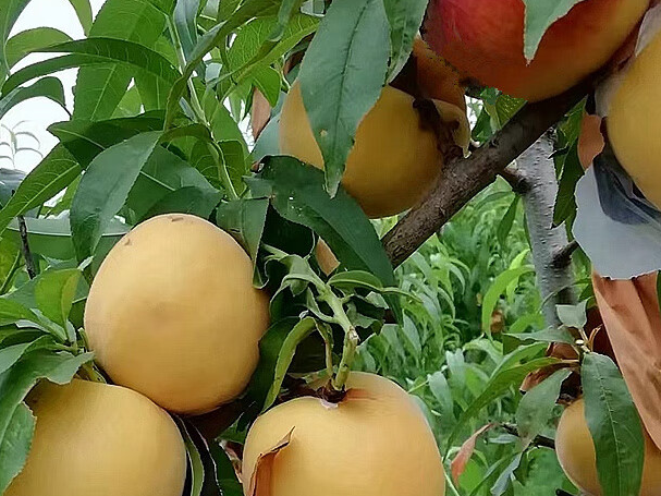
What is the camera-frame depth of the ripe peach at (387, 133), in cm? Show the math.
Edges: (282, 154), (464, 90)
True size parallel to the image plane ≈ 7.9 cm
Apparent size = √((464 - 282)² + (154 - 90)²) = 193 px
Focal length ≈ 890 px
Depth = focal length × true size / apparent size = 890 × 7.9 / 193 = 36.4 cm
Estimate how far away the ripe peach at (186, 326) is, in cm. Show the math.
Edges: (177, 213), (179, 415)
True size parallel to the image plane ≈ 7.2 cm
Apparent size = √((179 - 177)² + (415 - 213)²) = 202 px
Depth = focal length × true size / apparent size = 890 × 7.2 / 202 = 31.7 cm
